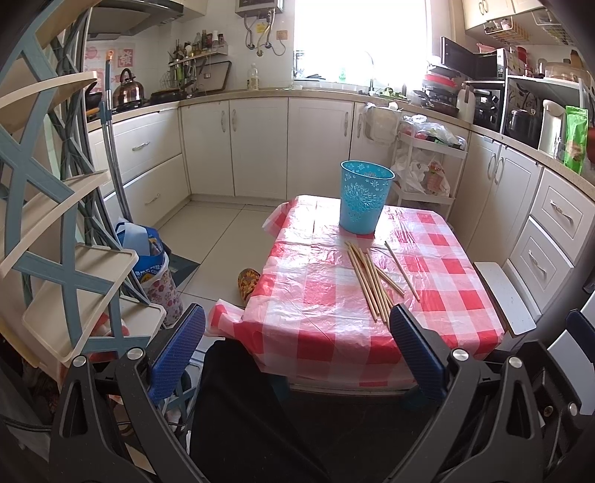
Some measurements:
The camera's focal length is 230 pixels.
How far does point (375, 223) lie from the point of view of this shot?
Estimated at 55.6 cm.
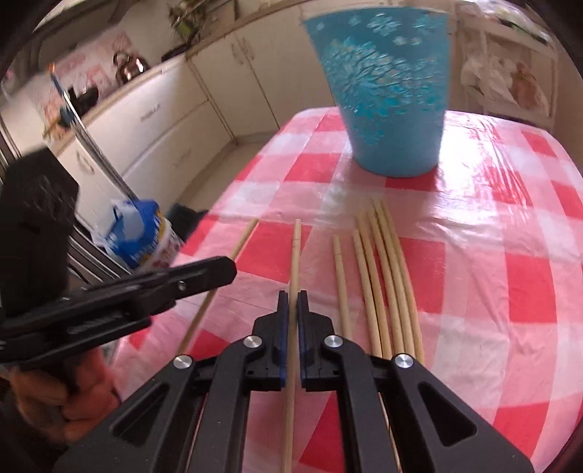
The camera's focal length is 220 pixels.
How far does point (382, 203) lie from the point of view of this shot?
Estimated at 18.1 cm.
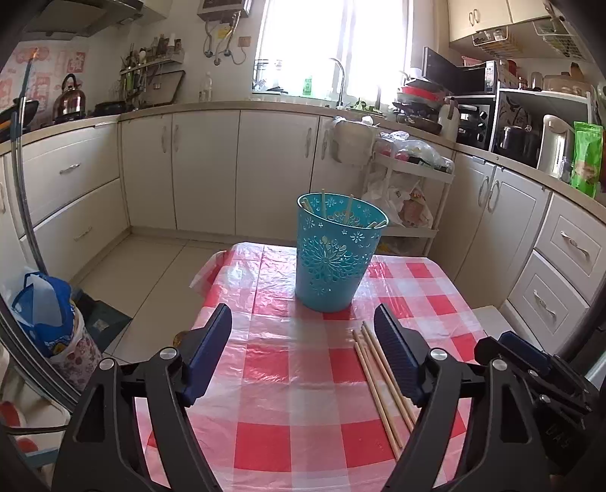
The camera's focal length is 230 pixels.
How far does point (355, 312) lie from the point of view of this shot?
Estimated at 36.9 cm.
